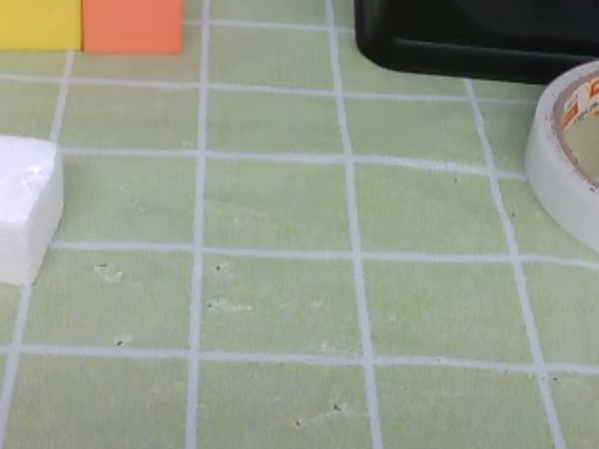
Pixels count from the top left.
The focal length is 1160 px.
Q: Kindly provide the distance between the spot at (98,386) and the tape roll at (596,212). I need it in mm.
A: 159 mm.
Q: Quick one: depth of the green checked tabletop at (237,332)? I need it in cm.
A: 32.7 cm.
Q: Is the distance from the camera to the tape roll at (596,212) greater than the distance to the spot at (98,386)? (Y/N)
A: Y.
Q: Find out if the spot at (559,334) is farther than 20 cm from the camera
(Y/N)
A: Y.
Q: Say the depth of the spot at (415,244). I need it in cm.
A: 35.9 cm.
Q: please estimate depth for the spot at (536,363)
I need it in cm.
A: 32.8 cm.
